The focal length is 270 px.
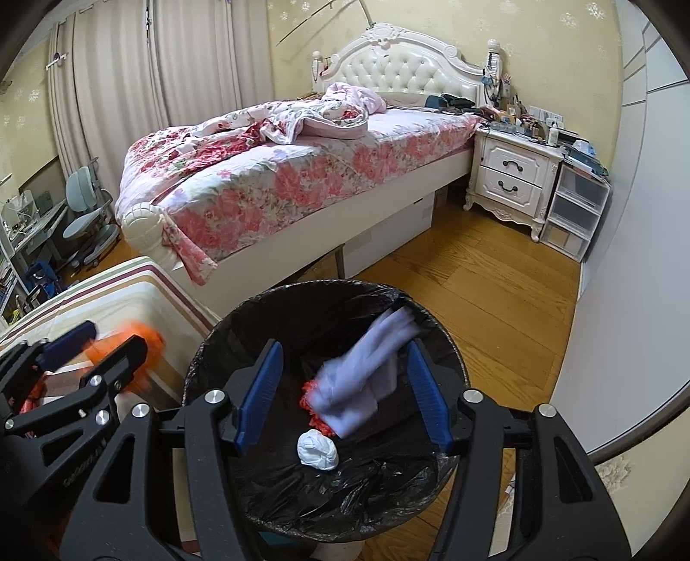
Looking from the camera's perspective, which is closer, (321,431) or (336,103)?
(321,431)

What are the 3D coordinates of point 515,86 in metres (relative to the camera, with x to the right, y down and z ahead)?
(1.139, -1.285, 1.145)

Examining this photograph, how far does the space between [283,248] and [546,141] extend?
159.8 centimetres

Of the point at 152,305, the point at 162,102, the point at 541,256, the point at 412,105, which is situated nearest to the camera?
the point at 152,305

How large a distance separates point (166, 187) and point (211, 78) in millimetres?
2555

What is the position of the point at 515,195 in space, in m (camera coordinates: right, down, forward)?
(0.975, -0.477, 1.239)

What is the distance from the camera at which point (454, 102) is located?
1309 mm

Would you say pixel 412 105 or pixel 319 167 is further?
pixel 412 105

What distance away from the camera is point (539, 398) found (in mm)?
650

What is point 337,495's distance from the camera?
177mm

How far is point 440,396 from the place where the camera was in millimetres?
73

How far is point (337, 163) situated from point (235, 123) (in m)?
0.574

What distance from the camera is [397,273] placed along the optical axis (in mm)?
1167

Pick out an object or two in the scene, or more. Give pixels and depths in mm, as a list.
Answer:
- small white paper wad [318,449]: 258 mm

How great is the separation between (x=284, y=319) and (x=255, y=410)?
0.248 meters

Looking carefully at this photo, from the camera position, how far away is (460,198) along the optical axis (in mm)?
1653

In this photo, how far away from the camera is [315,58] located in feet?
6.814

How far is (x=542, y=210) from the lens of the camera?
117.0 centimetres
